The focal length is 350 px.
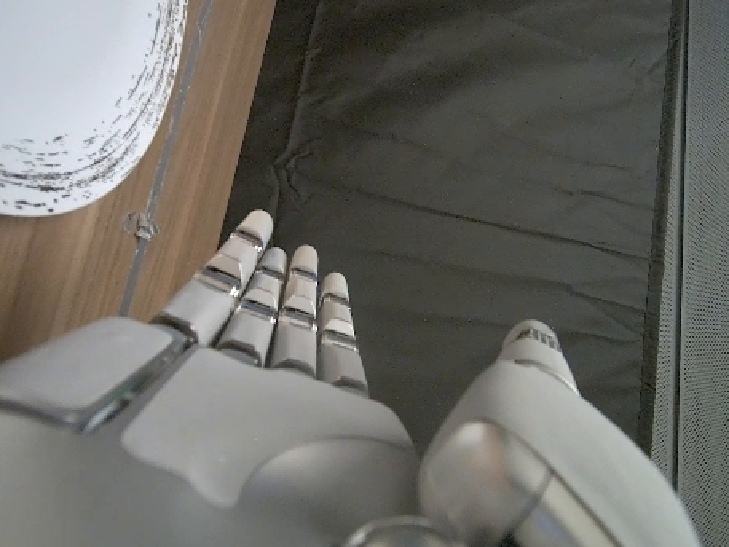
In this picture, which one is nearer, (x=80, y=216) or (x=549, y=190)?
(x=80, y=216)

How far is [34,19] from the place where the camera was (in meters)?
0.144

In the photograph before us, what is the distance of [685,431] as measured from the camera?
1.262 m

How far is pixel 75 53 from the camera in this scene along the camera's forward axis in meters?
0.172

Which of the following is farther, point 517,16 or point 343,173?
point 517,16

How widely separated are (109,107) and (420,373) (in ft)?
1.806

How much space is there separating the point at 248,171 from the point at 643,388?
854mm

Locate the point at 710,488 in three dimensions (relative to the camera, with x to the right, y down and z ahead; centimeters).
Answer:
(108.7, 63.2, 118.0)

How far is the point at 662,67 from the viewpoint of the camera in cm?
83.9

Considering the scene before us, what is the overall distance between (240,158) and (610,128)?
0.758m

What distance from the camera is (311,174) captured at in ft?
2.001

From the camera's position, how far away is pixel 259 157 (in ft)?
1.928

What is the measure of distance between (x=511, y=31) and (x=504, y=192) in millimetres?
315

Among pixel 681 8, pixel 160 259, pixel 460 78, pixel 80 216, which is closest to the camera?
pixel 80 216

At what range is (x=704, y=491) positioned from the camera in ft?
3.908

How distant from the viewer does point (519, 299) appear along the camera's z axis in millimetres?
695

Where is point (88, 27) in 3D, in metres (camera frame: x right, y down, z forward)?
(-0.143, -0.117, 0.177)

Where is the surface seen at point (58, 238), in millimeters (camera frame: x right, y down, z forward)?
(-169, -18, 184)

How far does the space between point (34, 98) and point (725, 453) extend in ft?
5.648

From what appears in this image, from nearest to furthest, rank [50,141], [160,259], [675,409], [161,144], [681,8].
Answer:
[50,141] → [161,144] → [160,259] → [681,8] → [675,409]

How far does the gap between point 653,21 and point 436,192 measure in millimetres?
646

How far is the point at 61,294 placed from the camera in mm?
195
